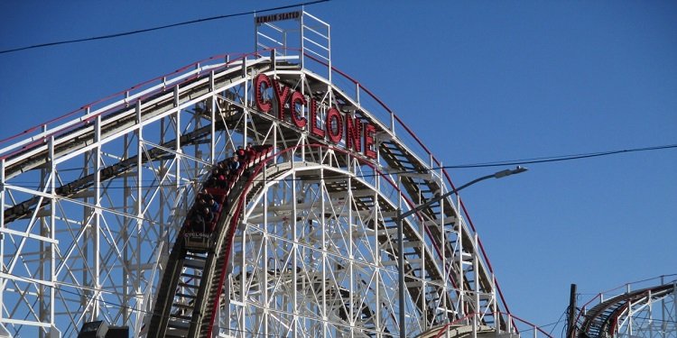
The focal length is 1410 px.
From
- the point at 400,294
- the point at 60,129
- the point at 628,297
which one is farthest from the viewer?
the point at 628,297

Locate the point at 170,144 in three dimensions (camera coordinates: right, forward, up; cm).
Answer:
(-579, 4862, 84)

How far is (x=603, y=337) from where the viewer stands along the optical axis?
2729 inches

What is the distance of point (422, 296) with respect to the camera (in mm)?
56938

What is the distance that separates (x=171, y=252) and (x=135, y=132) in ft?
12.8

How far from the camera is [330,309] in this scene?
4975 centimetres

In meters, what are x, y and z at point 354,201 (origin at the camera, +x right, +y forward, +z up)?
(0.60, 53.56, -1.23)

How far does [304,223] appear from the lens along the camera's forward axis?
5150 cm

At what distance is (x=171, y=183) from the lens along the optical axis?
45750 millimetres

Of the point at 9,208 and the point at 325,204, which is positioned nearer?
the point at 9,208

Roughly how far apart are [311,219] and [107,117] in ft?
45.1

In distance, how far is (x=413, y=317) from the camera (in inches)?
2208

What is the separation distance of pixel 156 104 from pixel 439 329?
49.2 ft

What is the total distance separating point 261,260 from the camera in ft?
188

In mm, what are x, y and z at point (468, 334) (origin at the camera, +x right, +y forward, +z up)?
(5053, 55156, -6480)

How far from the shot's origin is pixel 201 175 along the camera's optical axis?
46.7 metres

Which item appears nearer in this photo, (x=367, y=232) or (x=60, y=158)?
(x=60, y=158)

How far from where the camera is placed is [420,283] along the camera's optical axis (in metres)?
59.0

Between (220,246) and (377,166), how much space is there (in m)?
13.4

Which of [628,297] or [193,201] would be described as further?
[628,297]

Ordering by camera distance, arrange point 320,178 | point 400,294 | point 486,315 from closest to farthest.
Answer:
point 400,294
point 320,178
point 486,315

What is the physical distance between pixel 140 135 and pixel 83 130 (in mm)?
2361

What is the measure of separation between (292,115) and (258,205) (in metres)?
3.71
